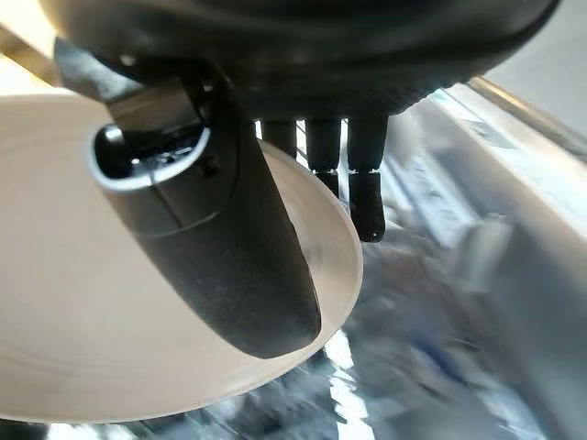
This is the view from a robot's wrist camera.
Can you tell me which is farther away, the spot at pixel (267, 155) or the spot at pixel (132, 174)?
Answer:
The spot at pixel (267, 155)
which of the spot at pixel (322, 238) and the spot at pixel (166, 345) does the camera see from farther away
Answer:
The spot at pixel (166, 345)
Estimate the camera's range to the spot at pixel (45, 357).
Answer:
152 millimetres
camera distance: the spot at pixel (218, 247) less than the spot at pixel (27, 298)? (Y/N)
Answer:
Y
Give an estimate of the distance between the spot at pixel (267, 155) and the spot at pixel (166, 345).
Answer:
155 millimetres
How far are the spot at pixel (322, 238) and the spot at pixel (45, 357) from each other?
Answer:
166 millimetres
